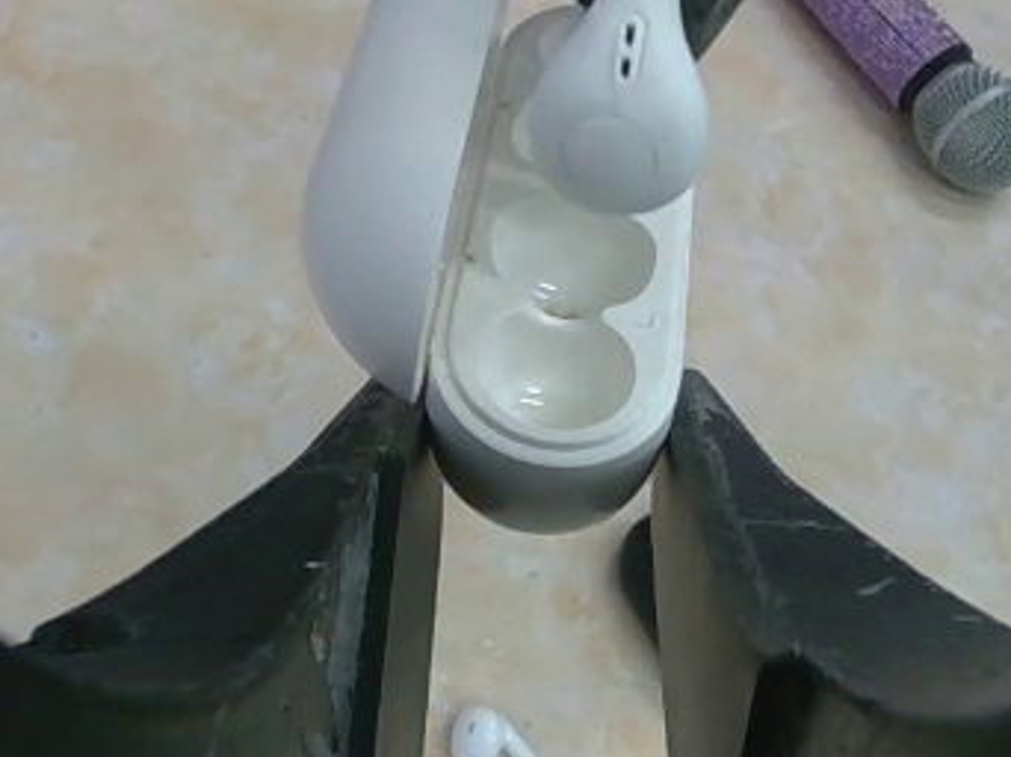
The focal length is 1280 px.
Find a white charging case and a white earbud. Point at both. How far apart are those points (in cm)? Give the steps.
White charging case: pixel (545, 341), depth ≈ 12.0 cm
White earbud: pixel (619, 104), depth ≈ 11.6 cm
Gap in the image plane ≈ 2.3 cm
Depth gap = 12.0 − 11.6 = 0.4 cm
Straight-line distance = √(gap in the image plane² + depth gap²) = √(2.3² + 0.4²) = 2.3 cm
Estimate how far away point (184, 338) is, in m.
0.444
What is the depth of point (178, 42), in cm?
53.0
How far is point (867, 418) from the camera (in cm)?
47.8
